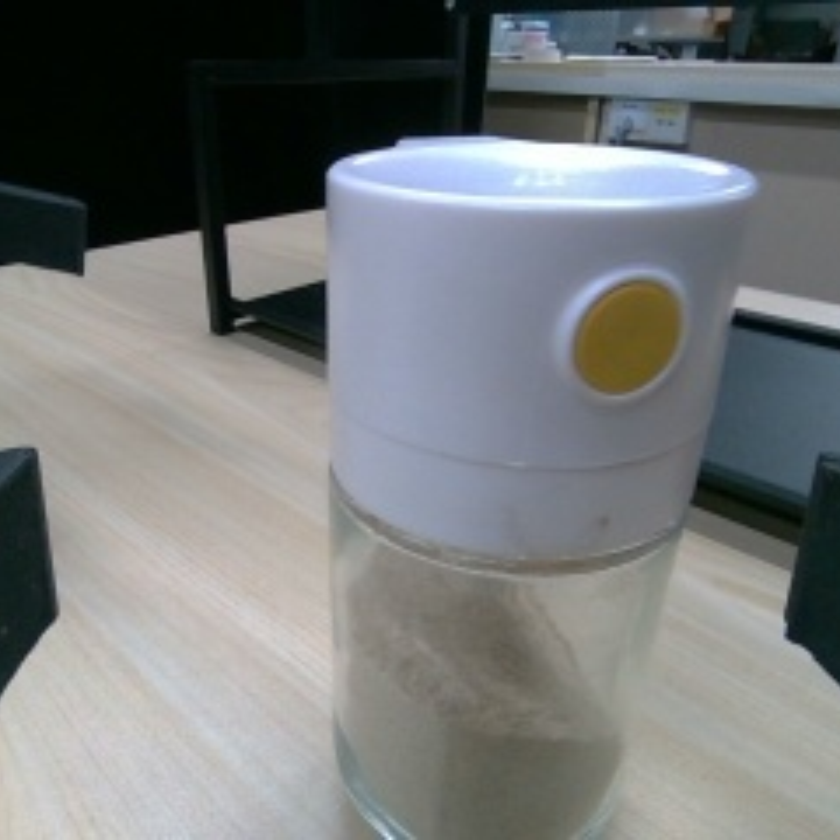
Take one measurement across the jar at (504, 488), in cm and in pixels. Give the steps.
Real span ≈ 5.6 cm
Endpoints: (330, 488), (691, 488)
Span in pixels = 691 − 330 = 361 px
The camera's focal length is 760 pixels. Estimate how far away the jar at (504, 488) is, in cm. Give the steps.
Distance = focal length × real span / span in pixels = 760 × 5.6 / 361 = 11.8 cm
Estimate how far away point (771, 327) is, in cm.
41.6
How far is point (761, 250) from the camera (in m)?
1.530
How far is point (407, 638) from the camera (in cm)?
12.7
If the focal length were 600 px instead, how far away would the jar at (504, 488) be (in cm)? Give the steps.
Distance = focal length × real span / span in pixels = 600 × 5.6 / 361 = 9.3 cm
